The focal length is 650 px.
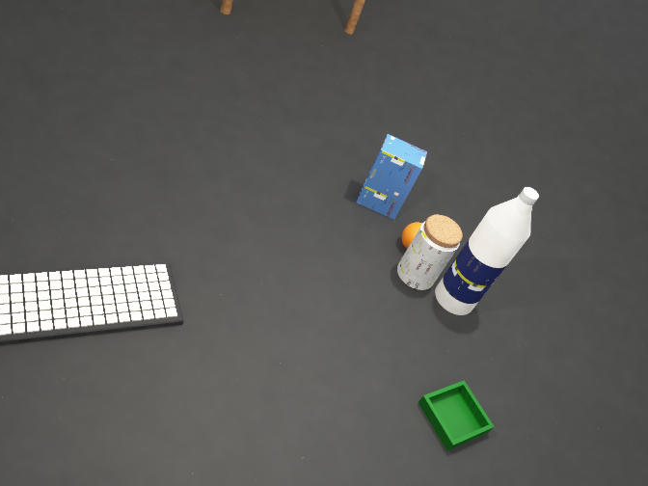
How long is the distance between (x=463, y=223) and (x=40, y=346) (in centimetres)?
93.9

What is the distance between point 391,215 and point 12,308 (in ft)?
2.56

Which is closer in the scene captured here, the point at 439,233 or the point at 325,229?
the point at 439,233

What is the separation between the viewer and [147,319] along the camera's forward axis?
1.07 m

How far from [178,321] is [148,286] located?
0.08 m

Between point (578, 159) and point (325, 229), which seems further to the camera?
point (578, 159)

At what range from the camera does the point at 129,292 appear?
3.602 feet

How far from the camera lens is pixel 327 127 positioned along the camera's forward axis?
5.260ft

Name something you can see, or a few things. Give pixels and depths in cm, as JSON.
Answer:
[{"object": "tray", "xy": [455, 415], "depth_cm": 114.3}, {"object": "keyboard", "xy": [74, 302], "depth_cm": 105.3}, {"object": "bottle", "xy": [486, 254], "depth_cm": 118.8}, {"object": "box", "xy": [391, 176], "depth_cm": 137.4}]

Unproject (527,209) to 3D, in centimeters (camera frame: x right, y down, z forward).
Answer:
(36.1, -5.9, 113.3)

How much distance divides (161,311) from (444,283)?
0.56 meters

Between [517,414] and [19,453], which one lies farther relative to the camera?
[517,414]

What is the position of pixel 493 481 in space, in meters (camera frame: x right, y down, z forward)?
(0.285, 0.402, 1.080)

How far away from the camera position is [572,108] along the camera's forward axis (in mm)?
2085

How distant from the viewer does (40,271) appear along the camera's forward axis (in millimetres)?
1076

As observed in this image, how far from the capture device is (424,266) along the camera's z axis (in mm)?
1268

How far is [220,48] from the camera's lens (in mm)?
1690

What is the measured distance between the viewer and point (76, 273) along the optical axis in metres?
1.09
